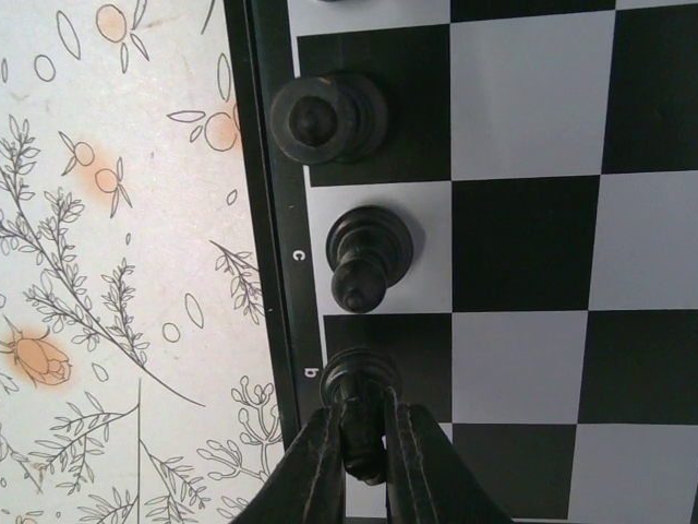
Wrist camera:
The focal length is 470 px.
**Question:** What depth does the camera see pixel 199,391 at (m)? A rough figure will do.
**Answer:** Approximately 0.15 meters.

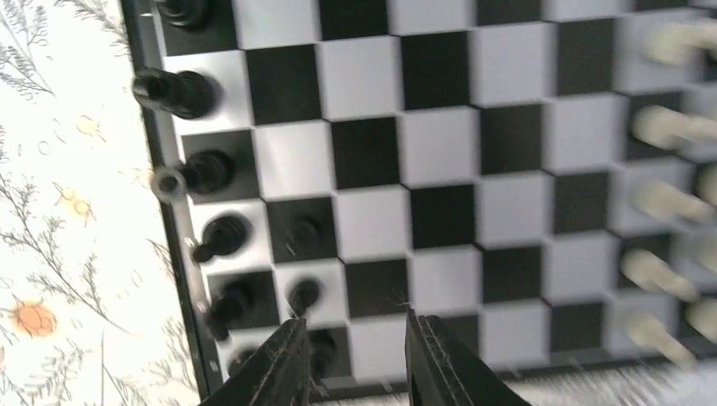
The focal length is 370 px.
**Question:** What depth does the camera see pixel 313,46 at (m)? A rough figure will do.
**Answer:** Approximately 0.15 meters.

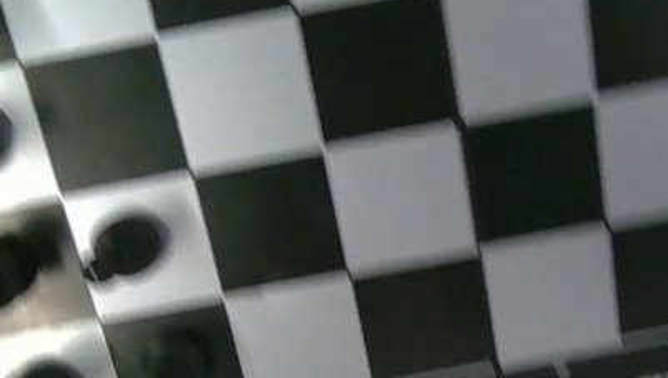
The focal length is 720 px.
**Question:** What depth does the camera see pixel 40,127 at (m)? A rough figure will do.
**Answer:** Approximately 0.17 meters.

